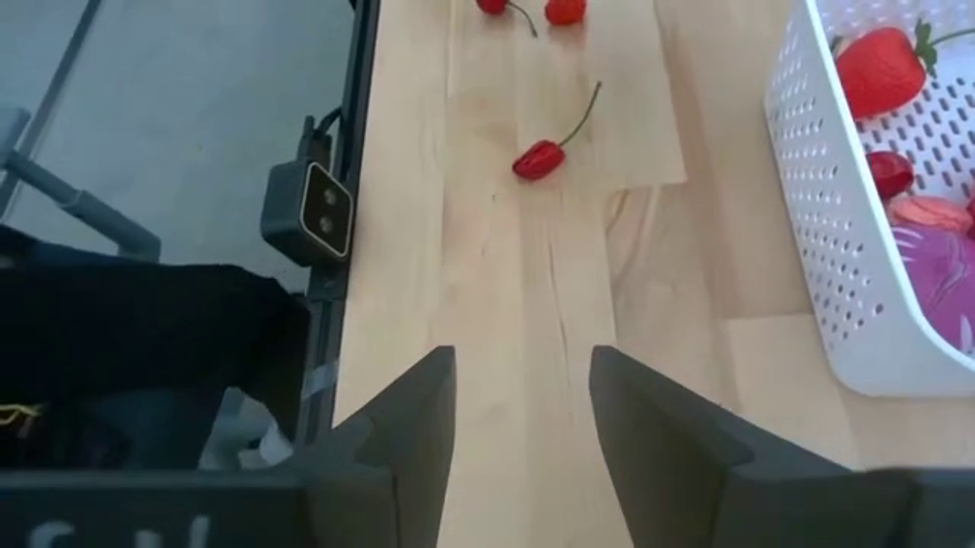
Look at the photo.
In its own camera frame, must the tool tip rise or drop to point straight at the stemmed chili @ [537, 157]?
Up.

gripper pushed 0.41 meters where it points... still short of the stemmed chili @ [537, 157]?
No.

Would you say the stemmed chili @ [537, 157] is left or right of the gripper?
Right.

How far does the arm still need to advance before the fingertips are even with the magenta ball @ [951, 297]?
0.063 meters.

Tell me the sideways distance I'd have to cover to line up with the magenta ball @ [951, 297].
0.154 meters to the right.

